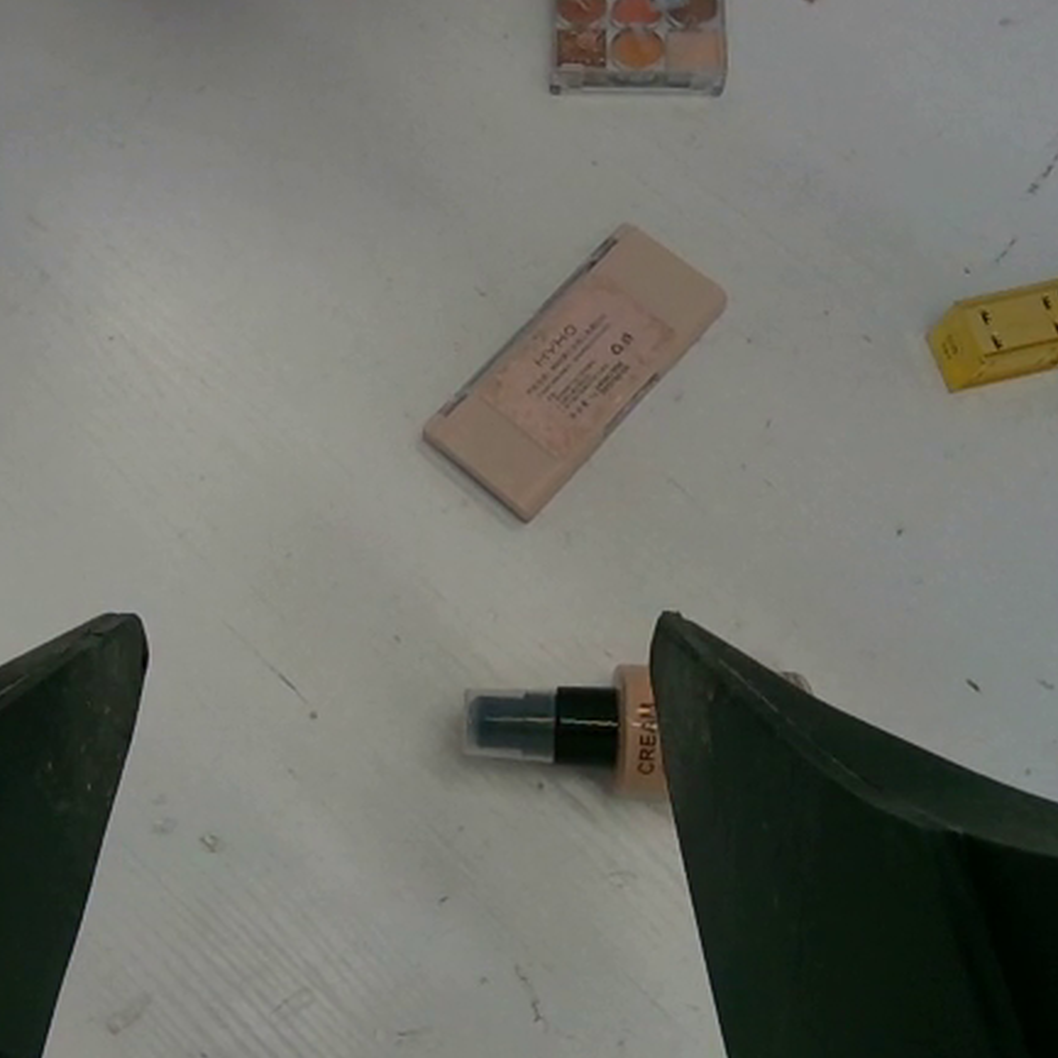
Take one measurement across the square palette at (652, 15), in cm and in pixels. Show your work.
True size ≈ 6.4 cm
Edge pixels: (554, 13), (723, 17)
Size in the image = √((723 - 554)² + (17 - 13)²) = 169 px
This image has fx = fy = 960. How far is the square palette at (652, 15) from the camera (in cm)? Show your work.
Depth = focal length · true size / size in the image = 960 · 6.4 / 169 = 36.4 cm
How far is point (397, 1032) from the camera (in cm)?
26.9
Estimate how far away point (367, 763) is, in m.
0.29
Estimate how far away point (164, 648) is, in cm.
30.5
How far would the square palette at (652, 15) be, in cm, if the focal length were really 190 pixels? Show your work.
Depth = focal length · true size / size in the image = 190 · 6.4 / 169 = 7.2 cm
